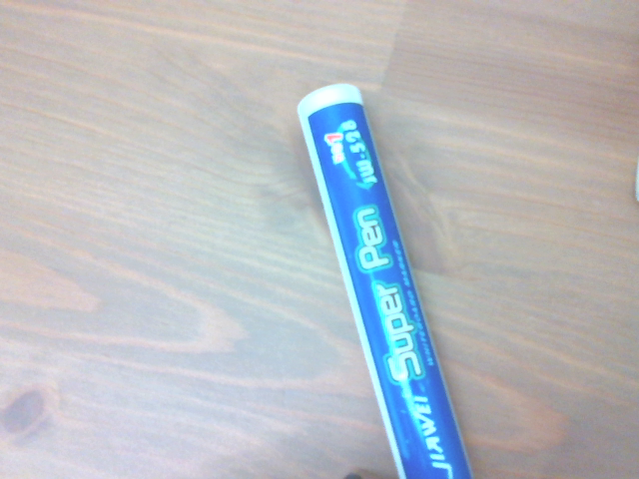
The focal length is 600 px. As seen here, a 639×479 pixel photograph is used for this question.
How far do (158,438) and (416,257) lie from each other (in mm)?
81

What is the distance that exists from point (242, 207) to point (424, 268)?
5.2cm

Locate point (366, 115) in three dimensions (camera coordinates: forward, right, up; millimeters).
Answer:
(168, 13, 33)

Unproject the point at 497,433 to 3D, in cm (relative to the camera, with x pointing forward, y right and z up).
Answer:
(15.1, 4.4, -4.9)

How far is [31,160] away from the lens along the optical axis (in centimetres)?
17.1

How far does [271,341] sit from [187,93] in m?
0.07

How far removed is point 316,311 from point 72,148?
0.270 ft

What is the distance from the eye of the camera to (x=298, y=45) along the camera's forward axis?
173mm

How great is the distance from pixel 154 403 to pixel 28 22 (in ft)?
0.38

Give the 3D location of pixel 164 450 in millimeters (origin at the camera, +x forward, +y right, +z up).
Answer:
(154, -40, -55)

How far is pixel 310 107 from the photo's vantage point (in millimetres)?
154

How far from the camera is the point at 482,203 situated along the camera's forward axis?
16.2 centimetres

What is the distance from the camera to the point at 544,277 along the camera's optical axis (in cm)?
15.7

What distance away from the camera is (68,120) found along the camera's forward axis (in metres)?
0.17

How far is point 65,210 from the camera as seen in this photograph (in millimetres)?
168

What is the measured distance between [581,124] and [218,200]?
100 mm

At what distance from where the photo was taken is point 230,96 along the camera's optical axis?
171 millimetres

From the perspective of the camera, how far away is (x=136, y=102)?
17.2cm
